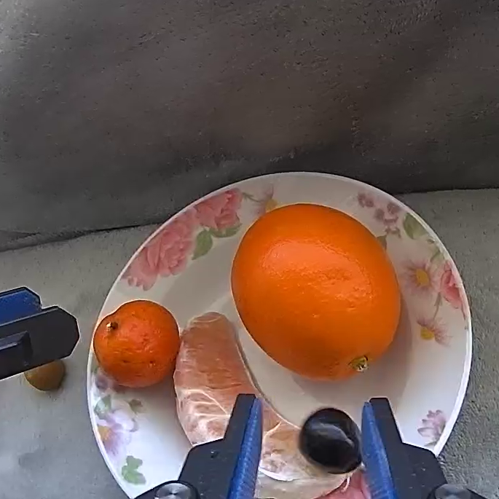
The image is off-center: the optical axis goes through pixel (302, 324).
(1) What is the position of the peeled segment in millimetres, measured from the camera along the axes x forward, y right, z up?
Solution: (196, -42, -35)
